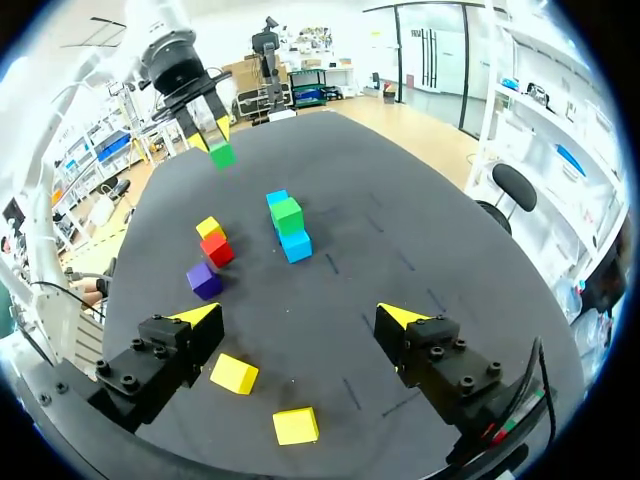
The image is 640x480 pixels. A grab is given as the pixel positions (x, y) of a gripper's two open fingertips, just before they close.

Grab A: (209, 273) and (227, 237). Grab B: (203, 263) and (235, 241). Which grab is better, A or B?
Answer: B

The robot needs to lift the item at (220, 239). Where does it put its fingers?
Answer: [[204, 264], [234, 242]]

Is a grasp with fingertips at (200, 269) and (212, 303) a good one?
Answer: Yes

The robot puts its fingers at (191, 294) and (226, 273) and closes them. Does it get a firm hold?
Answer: Yes

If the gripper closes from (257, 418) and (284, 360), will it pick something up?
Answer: No

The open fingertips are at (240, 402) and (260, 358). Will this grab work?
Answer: Yes

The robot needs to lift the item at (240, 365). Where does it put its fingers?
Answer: [[228, 409], [249, 340]]

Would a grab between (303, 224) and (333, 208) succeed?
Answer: No

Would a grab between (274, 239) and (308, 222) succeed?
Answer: Yes

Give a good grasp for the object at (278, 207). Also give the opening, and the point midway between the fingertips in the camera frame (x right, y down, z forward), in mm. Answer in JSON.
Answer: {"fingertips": [[271, 238], [311, 223]], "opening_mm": 52, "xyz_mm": [-17, -2, 255]}

